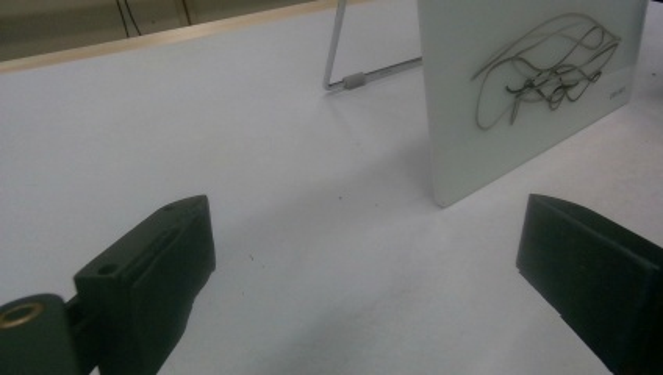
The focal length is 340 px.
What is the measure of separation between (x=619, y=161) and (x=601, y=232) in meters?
0.21

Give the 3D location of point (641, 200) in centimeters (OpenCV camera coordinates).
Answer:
(17.9, 0.7, 19.5)

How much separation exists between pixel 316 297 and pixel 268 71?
0.22m

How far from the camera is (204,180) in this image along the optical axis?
0.673 ft

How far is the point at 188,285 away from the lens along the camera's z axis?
0.258 ft

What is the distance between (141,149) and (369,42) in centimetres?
24.1

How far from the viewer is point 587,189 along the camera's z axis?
20.1cm

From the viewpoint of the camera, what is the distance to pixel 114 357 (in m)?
0.06

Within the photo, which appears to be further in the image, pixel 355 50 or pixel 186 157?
pixel 355 50

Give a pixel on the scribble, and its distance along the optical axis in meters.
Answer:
(548,71), 0.203 meters

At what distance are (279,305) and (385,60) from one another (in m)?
0.25

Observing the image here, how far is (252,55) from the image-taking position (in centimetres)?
32.9

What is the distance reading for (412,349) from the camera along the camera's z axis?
0.14m

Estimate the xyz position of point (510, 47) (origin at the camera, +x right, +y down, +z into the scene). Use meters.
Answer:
(0.096, -0.075, 0.180)

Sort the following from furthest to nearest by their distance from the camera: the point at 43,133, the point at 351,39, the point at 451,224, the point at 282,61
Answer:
the point at 351,39 > the point at 282,61 > the point at 43,133 > the point at 451,224

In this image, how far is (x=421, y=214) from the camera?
186 millimetres

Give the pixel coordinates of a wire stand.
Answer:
[354, 80]

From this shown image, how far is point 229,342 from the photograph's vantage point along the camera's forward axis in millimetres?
137

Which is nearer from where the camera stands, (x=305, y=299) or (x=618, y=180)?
(x=305, y=299)
